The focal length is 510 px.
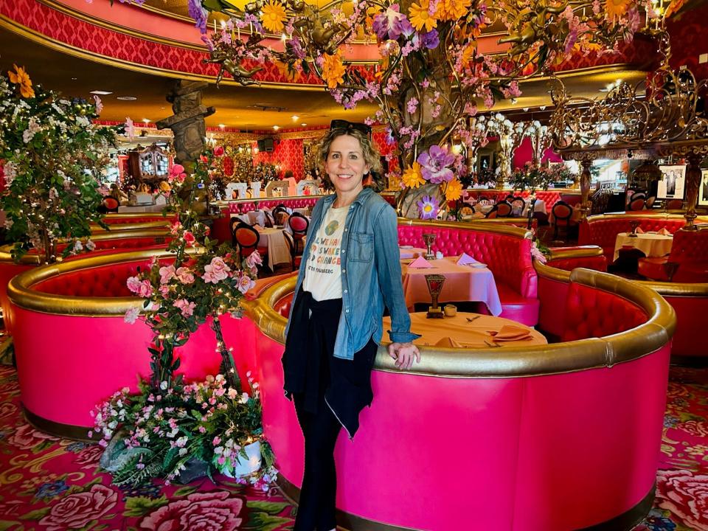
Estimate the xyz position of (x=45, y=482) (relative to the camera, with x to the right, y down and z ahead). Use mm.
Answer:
(-1578, 1110, 2625)

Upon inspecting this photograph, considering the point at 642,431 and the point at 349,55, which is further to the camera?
the point at 349,55

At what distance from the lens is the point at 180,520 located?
229 centimetres

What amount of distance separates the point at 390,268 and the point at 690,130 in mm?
6383

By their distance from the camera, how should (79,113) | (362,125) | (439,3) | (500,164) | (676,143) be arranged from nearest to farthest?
(362,125) → (439,3) → (79,113) → (676,143) → (500,164)

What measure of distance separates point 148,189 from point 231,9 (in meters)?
16.5

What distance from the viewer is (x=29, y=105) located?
12.3 ft

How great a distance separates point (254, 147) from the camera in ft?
73.2

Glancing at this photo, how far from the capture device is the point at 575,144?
848 cm

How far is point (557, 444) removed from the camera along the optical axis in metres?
1.87

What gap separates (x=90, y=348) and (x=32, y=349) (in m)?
0.45

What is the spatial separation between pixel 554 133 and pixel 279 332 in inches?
289

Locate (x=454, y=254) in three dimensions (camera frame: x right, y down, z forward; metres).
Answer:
(1.08, -0.12, 5.50)

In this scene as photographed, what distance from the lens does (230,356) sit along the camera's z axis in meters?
2.78

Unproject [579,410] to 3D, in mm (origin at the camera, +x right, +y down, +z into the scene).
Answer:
(814, 524, 1855)

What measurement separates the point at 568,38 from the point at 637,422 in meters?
2.50

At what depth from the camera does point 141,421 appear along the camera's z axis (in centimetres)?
270

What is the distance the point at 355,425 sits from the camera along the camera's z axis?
1.78m

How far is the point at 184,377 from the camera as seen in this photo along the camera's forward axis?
3000 millimetres

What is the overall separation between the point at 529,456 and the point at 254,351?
1566mm

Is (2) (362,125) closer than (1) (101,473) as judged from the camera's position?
Yes

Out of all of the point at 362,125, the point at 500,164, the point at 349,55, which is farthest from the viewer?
the point at 500,164

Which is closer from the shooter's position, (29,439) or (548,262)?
(29,439)
